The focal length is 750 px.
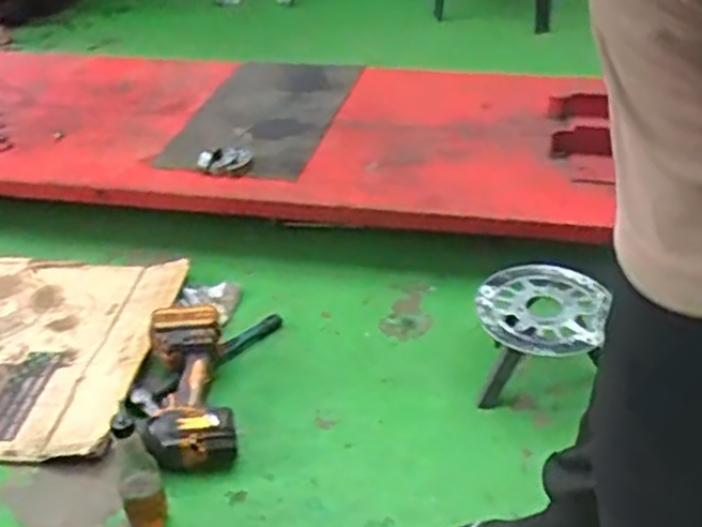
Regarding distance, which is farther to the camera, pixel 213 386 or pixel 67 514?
pixel 213 386

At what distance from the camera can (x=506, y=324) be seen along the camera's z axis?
1172mm

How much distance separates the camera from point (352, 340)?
52.50 inches

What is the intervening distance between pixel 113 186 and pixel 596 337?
979 mm

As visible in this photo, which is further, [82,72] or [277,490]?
[82,72]

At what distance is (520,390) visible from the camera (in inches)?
47.20

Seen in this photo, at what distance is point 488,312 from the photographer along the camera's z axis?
1179 mm

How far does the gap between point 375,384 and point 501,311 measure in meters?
0.242

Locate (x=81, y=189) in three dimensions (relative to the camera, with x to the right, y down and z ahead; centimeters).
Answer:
(-54.7, -15.1, 152.6)

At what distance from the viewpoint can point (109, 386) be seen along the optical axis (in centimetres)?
121.4

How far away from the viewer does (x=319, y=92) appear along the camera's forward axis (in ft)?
6.152

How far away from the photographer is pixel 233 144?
1.612 m

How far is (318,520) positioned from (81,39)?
2162 mm

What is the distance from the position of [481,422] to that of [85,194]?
0.909 meters

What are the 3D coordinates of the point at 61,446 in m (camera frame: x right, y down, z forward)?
(-0.432, 0.272, 1.119)

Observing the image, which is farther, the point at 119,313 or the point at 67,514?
the point at 119,313

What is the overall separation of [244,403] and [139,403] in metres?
0.163

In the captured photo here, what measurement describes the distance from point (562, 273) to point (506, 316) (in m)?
0.143

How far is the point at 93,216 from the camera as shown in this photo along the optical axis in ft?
5.021

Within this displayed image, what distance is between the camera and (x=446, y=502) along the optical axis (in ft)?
3.486

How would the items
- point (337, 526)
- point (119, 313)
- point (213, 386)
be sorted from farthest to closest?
1. point (119, 313)
2. point (213, 386)
3. point (337, 526)

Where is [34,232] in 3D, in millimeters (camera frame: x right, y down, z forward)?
(-664, -64, 1574)

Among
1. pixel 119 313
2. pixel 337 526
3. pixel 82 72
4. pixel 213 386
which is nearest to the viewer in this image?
pixel 337 526
